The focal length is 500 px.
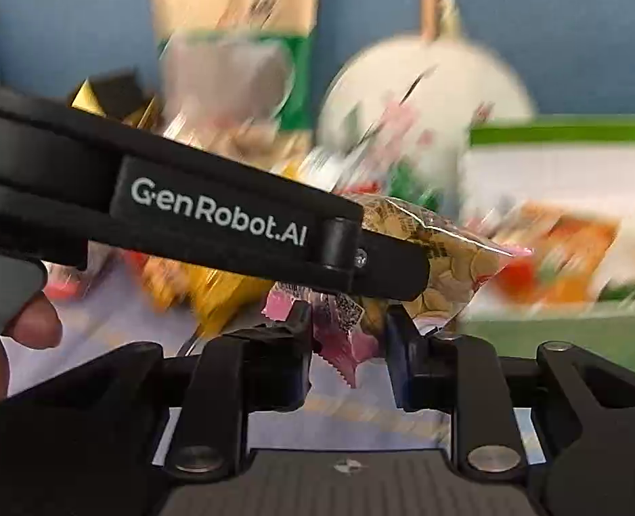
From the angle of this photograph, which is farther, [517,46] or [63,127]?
[517,46]

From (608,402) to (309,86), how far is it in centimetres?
41.5

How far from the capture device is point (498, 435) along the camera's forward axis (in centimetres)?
6.4

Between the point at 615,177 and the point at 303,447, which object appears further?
the point at 615,177

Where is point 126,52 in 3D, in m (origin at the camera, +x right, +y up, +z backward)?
(-0.219, 0.224, -0.505)

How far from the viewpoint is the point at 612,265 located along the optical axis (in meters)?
0.309

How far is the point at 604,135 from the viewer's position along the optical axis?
34.6 cm

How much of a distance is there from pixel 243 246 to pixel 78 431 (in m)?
0.039

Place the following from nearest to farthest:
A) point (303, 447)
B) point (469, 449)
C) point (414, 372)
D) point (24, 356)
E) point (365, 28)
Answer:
point (469, 449)
point (414, 372)
point (303, 447)
point (24, 356)
point (365, 28)

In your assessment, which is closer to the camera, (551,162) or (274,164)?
(551,162)

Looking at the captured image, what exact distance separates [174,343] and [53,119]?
0.874 feet

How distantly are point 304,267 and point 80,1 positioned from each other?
598mm

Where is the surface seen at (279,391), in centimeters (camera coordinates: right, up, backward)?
(-0.8, -2.6, -9.7)

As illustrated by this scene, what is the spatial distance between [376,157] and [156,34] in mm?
250

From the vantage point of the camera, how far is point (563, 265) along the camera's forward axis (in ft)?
0.954

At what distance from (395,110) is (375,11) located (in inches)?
3.57

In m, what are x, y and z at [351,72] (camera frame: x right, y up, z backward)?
(0.028, 0.163, -0.422)

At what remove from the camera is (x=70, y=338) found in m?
0.317

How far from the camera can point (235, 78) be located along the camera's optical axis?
0.411 meters

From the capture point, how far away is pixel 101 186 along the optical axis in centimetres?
7.1

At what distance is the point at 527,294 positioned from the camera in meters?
0.273

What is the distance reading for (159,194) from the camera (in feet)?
0.241

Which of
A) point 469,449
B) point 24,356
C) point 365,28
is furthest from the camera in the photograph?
point 365,28
